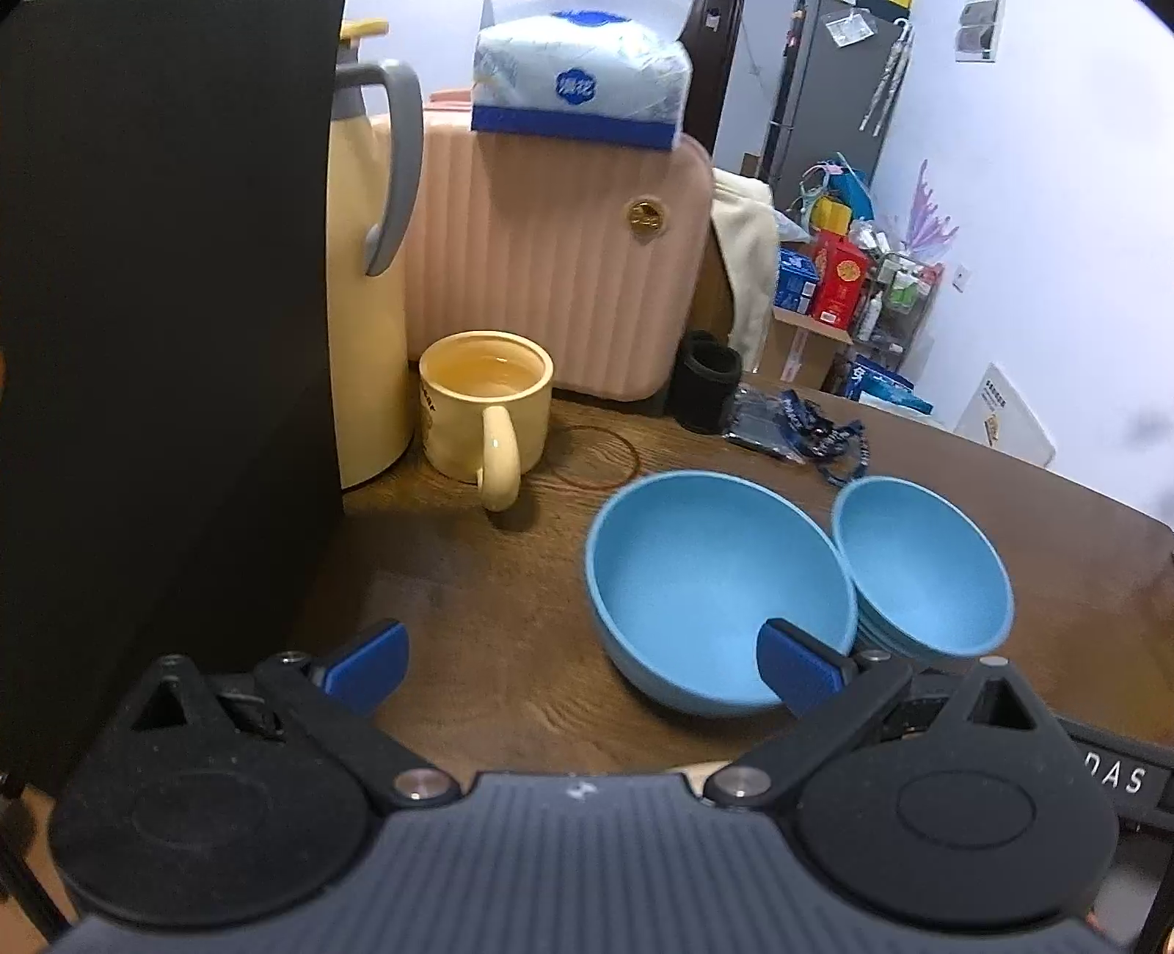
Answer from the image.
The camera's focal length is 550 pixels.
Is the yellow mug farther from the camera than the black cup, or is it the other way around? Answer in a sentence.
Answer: Depth comparison of the yellow mug and the black cup: the farther is the black cup.
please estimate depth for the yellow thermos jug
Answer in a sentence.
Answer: The estimated depth of the yellow thermos jug from the camera is 294 mm.
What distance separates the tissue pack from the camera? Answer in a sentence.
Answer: From the lens, the tissue pack is about 283 mm away.
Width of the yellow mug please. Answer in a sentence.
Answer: From the image, the width of the yellow mug is estimated at 90 mm.
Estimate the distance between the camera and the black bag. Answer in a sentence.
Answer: Measured from the camera, the black bag is 134 mm away.
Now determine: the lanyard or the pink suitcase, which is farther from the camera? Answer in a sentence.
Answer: Comparing how far the lanyard and the pink suitcase are from the camera, the farther is the lanyard.
